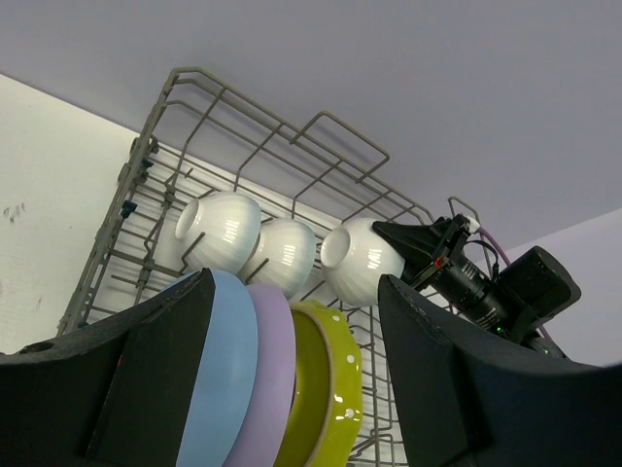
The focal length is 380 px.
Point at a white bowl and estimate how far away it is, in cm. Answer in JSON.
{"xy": [355, 255], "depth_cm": 44.5}
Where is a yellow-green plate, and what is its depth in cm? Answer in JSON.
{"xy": [327, 408], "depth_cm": 29.8}
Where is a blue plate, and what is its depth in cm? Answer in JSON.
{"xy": [225, 375], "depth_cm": 25.5}
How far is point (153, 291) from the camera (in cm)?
46.8
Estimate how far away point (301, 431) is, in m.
0.307
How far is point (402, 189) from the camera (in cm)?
65.9
